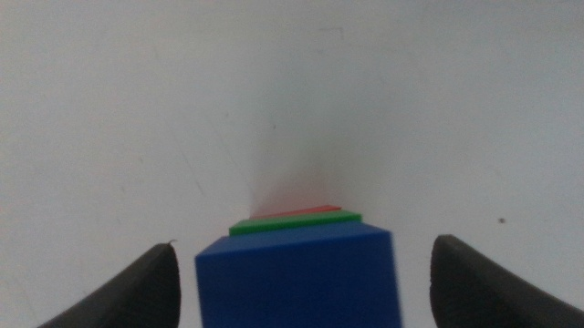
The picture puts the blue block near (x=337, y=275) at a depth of 13.0 centimeters.
